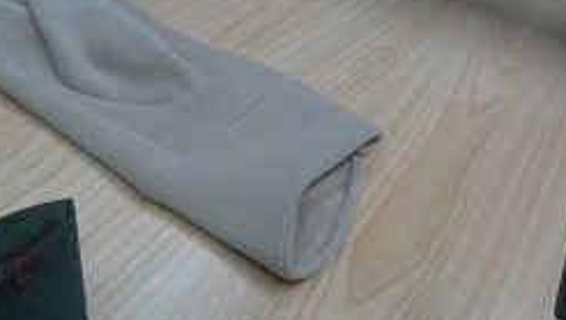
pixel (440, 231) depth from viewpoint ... 17.7 cm
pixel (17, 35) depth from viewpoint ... 22.5 cm
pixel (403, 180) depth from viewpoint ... 19.5 cm
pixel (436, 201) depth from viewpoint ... 18.9 cm
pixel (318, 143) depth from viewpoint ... 19.6 cm
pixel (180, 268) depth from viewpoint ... 15.1 cm
